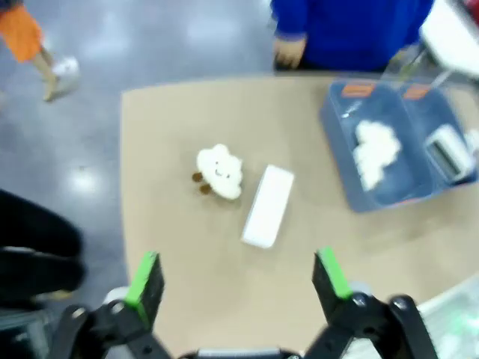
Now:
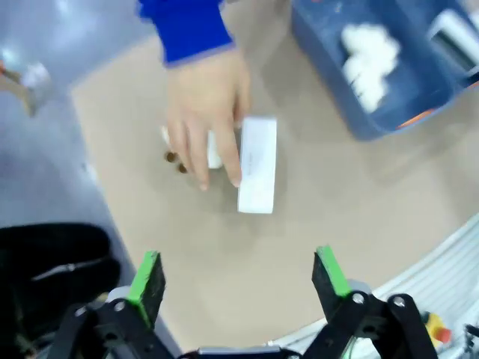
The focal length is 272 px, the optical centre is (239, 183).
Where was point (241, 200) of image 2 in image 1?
[247, 230]
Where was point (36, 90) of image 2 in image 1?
[62, 80]
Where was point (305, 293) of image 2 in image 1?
[275, 329]
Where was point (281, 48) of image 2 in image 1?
[307, 123]
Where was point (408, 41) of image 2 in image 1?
[407, 144]
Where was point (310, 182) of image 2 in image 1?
[302, 235]
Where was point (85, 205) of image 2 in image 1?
[69, 206]
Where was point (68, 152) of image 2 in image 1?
[71, 151]
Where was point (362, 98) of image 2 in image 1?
[362, 178]
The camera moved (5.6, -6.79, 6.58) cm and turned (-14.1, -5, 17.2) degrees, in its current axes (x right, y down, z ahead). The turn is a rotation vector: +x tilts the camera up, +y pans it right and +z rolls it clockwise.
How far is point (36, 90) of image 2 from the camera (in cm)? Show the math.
In image 1: (62, 80)
Lens distortion: too large to triangulate
Depth by eye: about 141.9 cm
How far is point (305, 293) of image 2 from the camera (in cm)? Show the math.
In image 1: (275, 329)
Lens distortion: too large to triangulate
Depth by eye: about 42.2 cm
